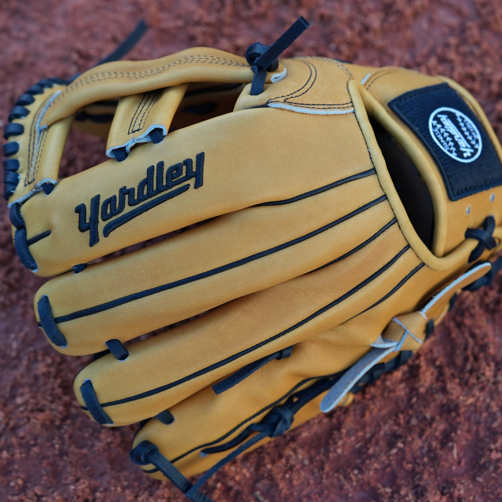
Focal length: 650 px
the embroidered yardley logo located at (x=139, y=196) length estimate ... 7.4 centimetres
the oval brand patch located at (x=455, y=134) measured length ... 3.7 centimetres
